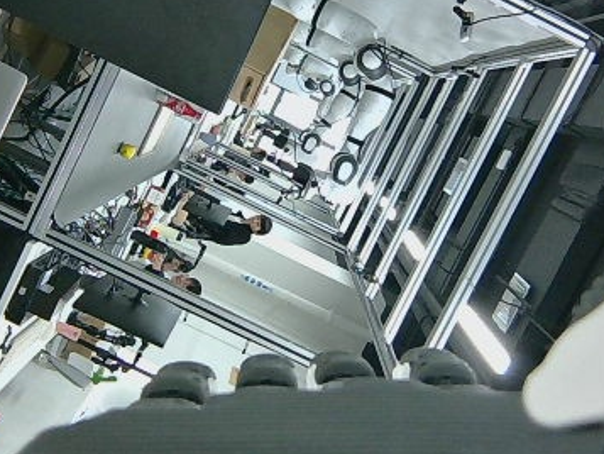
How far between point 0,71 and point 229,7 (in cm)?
27.6

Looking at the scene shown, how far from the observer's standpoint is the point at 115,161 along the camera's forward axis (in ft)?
8.807

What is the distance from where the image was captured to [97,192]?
2.590 m

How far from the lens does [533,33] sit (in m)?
2.345

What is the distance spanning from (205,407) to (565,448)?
4.9 cm

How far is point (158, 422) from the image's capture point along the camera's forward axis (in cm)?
10.9

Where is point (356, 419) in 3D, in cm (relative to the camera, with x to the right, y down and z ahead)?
(0.7, 2.7, 11.2)

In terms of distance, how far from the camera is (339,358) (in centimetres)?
14.8

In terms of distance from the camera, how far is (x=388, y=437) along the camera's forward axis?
0.353 feet

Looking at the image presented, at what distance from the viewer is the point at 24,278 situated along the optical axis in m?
2.246

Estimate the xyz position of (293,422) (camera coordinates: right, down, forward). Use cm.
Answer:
(-0.1, 2.7, 11.1)

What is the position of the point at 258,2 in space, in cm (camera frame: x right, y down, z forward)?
(-3.9, -19.9, 68.4)

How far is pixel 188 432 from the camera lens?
0.107 metres

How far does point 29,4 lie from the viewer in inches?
27.94

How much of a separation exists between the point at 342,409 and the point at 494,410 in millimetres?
21

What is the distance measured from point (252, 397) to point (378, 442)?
0.021 metres
